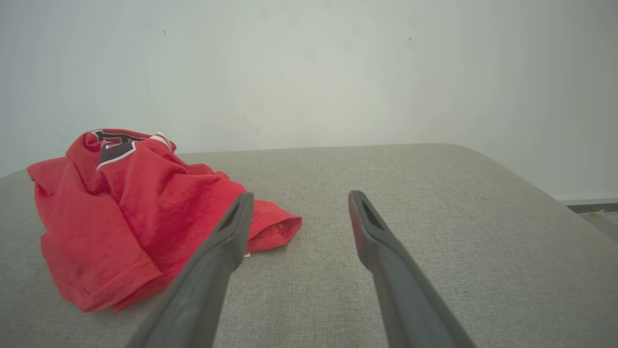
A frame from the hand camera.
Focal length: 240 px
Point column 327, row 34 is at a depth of 21 inches.
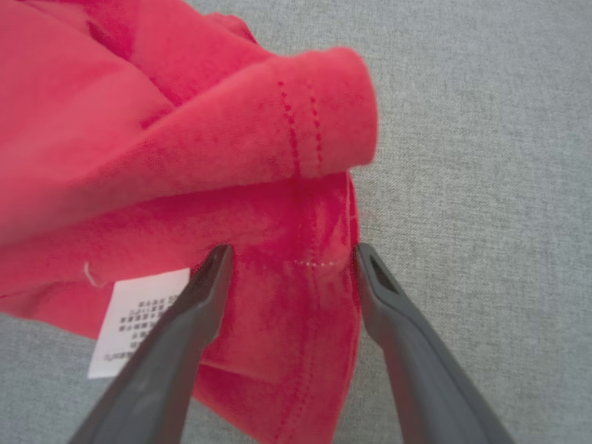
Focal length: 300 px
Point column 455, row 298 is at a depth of 4 inches.
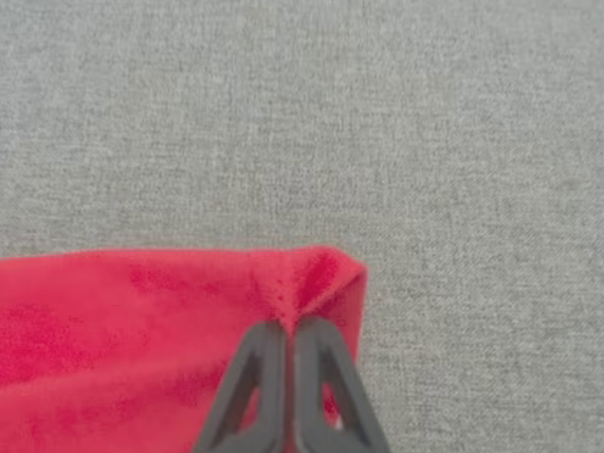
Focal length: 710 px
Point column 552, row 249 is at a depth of 8 inches.
